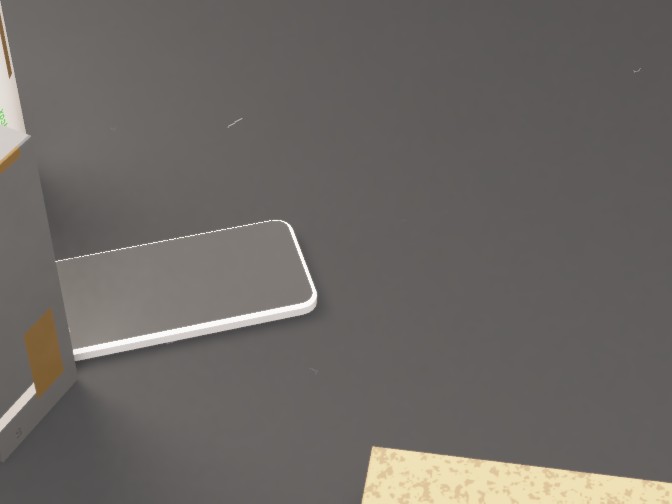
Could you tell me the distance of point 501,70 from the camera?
3.080ft

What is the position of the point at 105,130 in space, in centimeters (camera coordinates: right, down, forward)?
(-14.0, -7.4, 89.7)

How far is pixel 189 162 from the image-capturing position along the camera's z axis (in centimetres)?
87.5

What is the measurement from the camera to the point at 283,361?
759mm

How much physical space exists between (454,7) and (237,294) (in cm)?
30.9

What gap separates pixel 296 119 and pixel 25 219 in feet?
0.911

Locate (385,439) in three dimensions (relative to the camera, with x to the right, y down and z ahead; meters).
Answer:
(0.024, 0.092, 0.721)

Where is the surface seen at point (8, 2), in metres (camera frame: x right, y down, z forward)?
(-0.220, -0.168, 0.996)

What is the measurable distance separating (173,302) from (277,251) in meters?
0.066

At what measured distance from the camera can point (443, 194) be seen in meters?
0.852

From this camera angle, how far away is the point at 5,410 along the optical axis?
2.291ft

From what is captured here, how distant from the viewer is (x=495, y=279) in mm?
801

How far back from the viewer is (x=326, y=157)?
87.7cm

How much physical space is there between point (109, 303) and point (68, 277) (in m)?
0.031

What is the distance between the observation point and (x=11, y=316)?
2.216ft

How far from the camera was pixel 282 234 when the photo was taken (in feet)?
2.679
